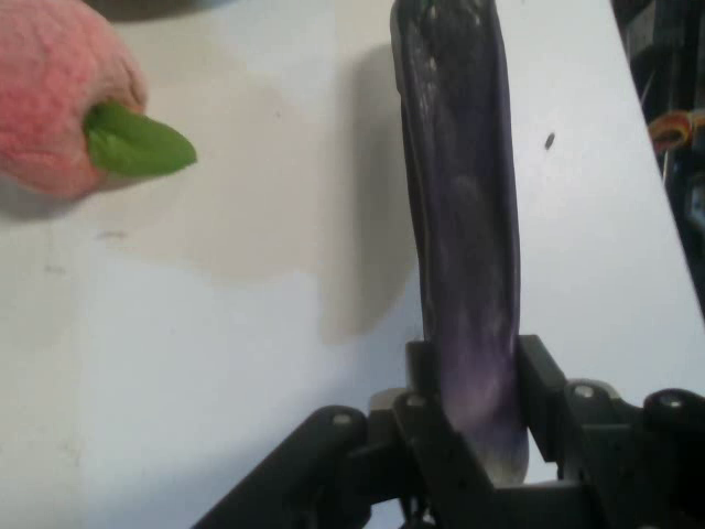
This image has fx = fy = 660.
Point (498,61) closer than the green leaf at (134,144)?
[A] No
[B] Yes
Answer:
[B] Yes
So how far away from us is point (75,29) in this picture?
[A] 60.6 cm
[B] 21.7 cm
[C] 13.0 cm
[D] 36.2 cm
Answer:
[B] 21.7 cm
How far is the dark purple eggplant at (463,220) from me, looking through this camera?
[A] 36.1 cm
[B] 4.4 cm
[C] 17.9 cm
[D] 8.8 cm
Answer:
[C] 17.9 cm
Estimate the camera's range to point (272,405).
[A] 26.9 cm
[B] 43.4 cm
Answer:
[A] 26.9 cm
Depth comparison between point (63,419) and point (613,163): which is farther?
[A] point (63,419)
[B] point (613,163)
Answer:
[B] point (613,163)
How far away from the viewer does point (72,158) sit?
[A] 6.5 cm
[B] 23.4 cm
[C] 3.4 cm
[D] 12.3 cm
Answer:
[B] 23.4 cm
